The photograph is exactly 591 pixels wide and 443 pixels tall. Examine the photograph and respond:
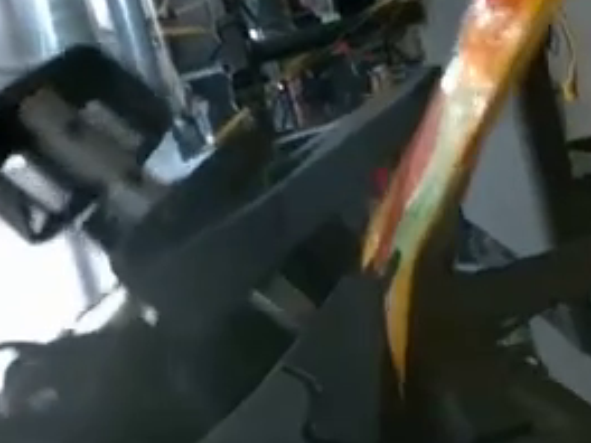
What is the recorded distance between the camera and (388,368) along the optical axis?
0.277 feet

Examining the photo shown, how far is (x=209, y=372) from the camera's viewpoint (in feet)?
0.599

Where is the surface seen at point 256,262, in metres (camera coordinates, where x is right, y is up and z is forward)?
(-0.009, -0.009, 0.161)

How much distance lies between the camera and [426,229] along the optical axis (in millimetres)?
95

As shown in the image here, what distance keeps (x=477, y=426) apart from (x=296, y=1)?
238.82 inches

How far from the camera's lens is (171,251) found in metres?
0.163

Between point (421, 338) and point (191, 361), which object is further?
point (191, 361)

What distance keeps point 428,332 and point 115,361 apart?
4.78 inches

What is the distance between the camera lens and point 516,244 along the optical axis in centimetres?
102.9

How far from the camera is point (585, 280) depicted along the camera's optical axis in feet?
1.797

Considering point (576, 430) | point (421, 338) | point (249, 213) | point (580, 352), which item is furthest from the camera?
point (580, 352)

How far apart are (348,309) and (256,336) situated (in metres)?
0.095

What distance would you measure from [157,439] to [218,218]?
0.186 feet

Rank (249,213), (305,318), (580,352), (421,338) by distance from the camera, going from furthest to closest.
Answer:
(580,352)
(305,318)
(249,213)
(421,338)

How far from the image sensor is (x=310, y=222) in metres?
0.156

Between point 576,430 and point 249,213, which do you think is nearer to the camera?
point 576,430

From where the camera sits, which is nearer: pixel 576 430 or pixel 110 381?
pixel 576 430

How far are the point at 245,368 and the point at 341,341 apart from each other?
0.106m

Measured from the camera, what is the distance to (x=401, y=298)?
0.093m

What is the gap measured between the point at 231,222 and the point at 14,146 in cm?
6.9

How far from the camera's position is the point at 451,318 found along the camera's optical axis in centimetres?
8.9

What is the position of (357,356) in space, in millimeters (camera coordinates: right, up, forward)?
(7, -14, 77)

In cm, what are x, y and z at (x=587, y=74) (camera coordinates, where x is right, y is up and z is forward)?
(133.7, 67.1, 325.5)
